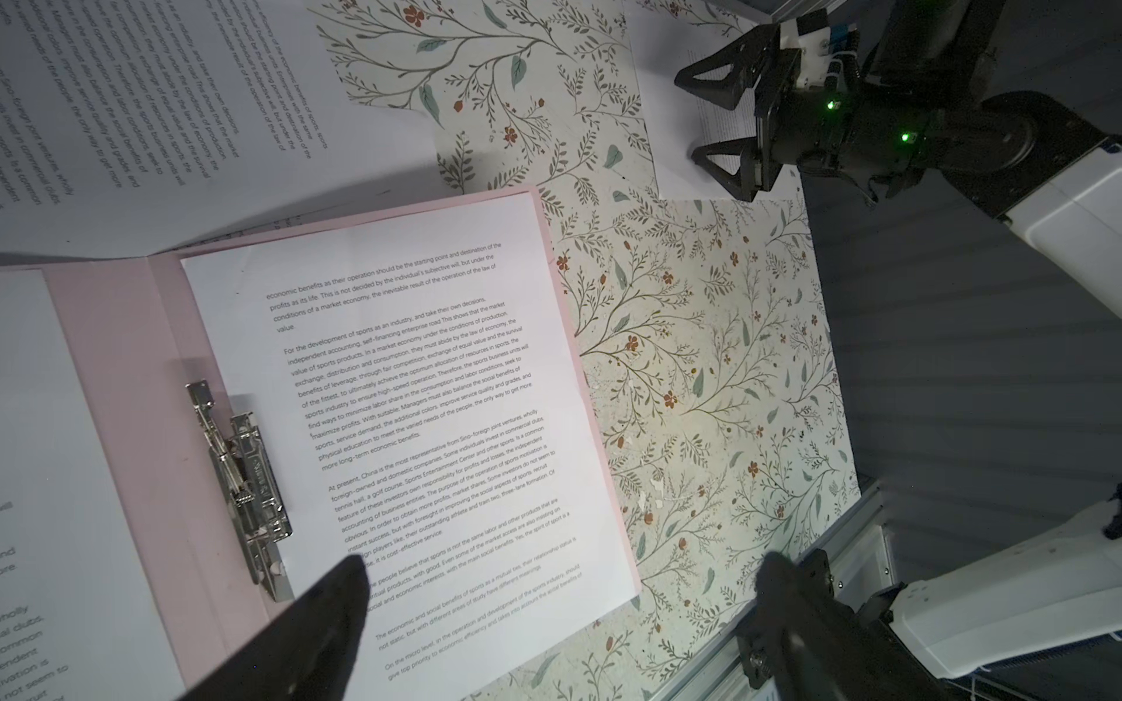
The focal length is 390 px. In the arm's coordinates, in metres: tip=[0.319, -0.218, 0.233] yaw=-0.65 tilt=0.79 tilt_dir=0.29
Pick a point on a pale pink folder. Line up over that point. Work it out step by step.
Pale pink folder: pixel (130, 319)
Going straight down, the gripper lands at: (403, 474)
Gap right in the picture ~ -0.142 m
Gap up in the picture ~ 0.086 m
Picture right, in the arm's axes = (cos(yaw), sin(yaw)) = (cos(-0.65), sin(-0.65)) = (0.796, -0.605)
Picture up, in the arm's axes = (-sin(yaw), cos(yaw)) = (0.605, 0.796)
Move = gap right * picture right + gap up * picture up = -0.142 * (0.796, -0.605) + 0.086 * (0.605, 0.796) = (-0.061, 0.154) m
Target = tip + move = (0.319, -0.218) + (-0.061, 0.154) = (0.258, -0.064) m
Distance to move = sqrt((-0.061)**2 + 0.154**2) = 0.166 m
Lined up already (within 0.02 m)? 0.166 >= 0.02, so no
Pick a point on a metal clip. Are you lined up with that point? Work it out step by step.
Metal clip: pixel (255, 505)
Going straight down, the gripper lands at: (403, 474)
Gap right in the picture ~ -0.080 m
Gap up in the picture ~ -0.012 m
Picture right, in the arm's axes = (cos(yaw), sin(yaw)) = (cos(-0.65), sin(-0.65)) = (0.796, -0.605)
Picture up, in the arm's axes = (-sin(yaw), cos(yaw)) = (0.605, 0.796)
Move = gap right * picture right + gap up * picture up = -0.080 * (0.796, -0.605) + (-0.012) * (0.605, 0.796) = (-0.071, 0.039) m
Target = tip + move = (0.319, -0.218) + (-0.071, 0.039) = (0.248, -0.179) m
Distance to move = sqrt((-0.071)**2 + 0.039**2) = 0.081 m
Lined up (within 0.02 m)? 0.081 >= 0.02, so no
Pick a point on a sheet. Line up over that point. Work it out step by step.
Sheet: pixel (387, 334)
Going straight down, the gripper lands at: (403, 474)
Gap right in the picture ~ -0.015 m
Gap up in the picture ~ 0.086 m
Picture right, in the arm's axes = (cos(yaw), sin(yaw)) = (cos(-0.65), sin(-0.65)) = (0.796, -0.605)
Picture up, in the arm's axes = (-sin(yaw), cos(yaw)) = (0.605, 0.796)
Move = gap right * picture right + gap up * picture up = -0.015 * (0.796, -0.605) + 0.086 * (0.605, 0.796) = (0.040, 0.078) m
Target = tip + move = (0.319, -0.218) + (0.040, 0.078) = (0.359, -0.140) m
Distance to move = sqrt(0.040**2 + 0.078**2) = 0.088 m
Lined up already (within 0.02 m)? 0.088 >= 0.02, so no
